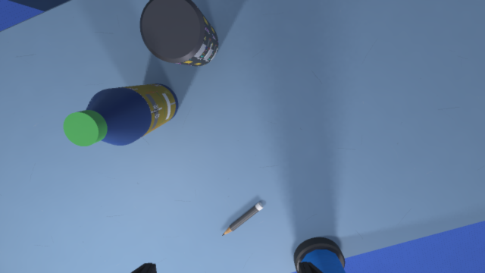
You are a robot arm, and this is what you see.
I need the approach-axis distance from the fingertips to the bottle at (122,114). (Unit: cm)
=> 13.8
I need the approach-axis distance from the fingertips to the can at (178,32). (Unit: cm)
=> 16.0
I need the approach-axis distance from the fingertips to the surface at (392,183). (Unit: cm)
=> 29.1
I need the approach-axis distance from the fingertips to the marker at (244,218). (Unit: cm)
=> 28.5
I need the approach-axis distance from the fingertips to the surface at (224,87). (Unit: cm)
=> 28.4
